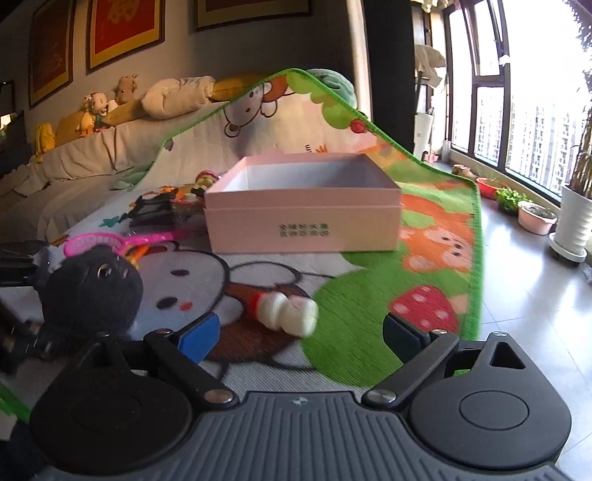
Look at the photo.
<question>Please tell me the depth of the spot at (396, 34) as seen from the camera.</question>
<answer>916 millimetres</answer>
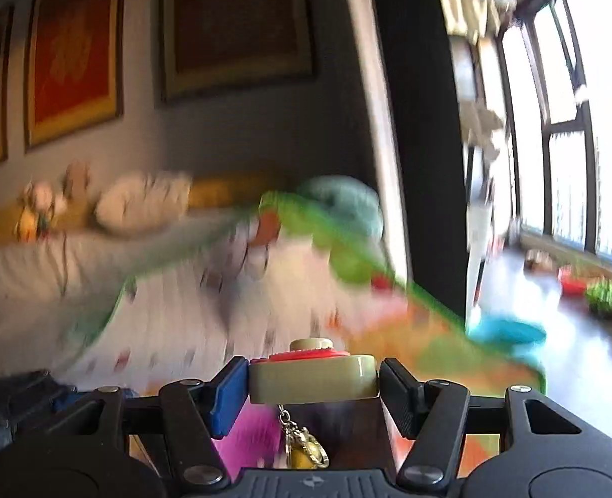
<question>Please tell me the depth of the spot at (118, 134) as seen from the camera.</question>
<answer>1552 millimetres</answer>
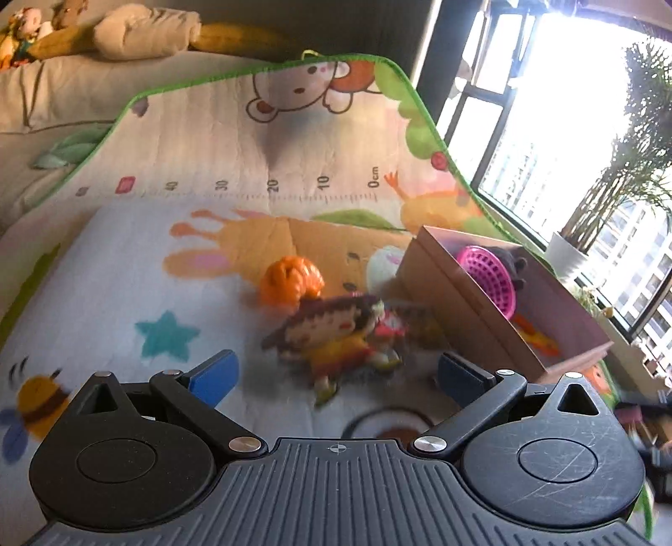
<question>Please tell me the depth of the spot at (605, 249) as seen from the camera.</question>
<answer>1589 millimetres</answer>
